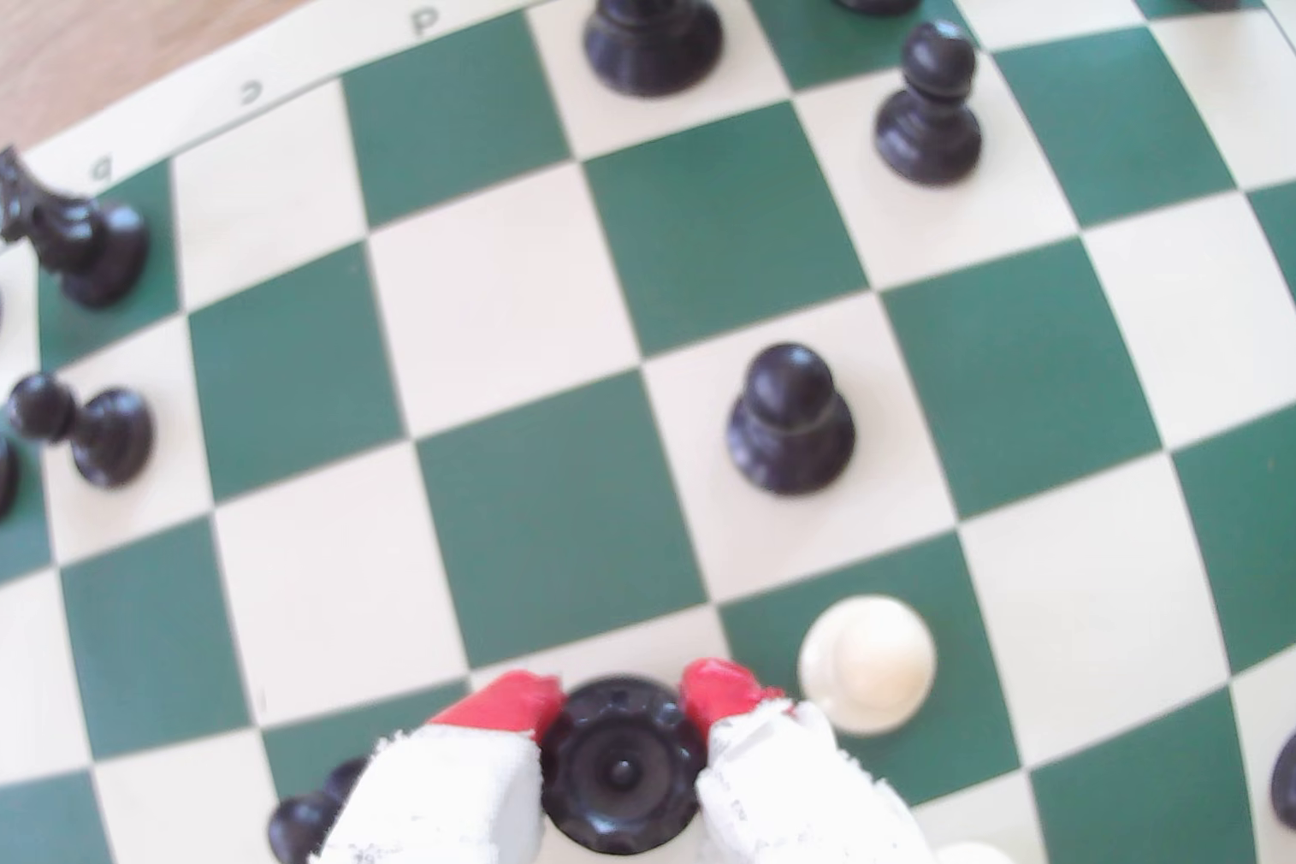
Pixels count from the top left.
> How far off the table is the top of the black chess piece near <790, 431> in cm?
2.9
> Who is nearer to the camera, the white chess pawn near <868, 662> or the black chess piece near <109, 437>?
white chess pawn
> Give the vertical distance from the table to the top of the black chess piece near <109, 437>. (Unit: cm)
2.9
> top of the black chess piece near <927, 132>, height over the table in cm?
2.9
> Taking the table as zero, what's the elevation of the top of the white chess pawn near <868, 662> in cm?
2.5
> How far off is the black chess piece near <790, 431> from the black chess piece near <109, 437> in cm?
11.6
